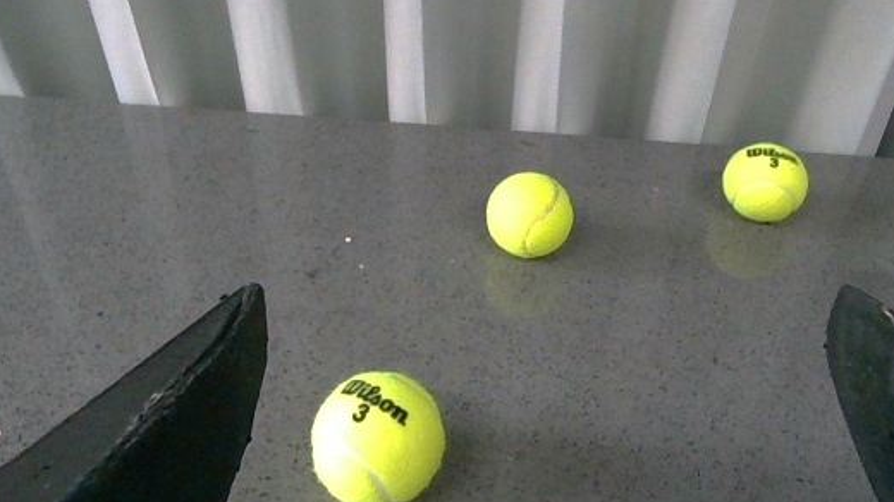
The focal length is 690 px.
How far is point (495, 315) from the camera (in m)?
0.48
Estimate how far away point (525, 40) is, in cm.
67.4
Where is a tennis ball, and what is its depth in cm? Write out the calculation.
Location: (379, 434)
Opposite edges: (312, 441), (444, 441)
Apparent span = 444 − 312 = 132 px
Actual span ≈ 6.6 cm
Distance from the camera = focal length × actual span ÷ apparent span = 690 × 6.6 ÷ 132 = 34.5 cm
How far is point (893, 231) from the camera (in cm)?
60.2
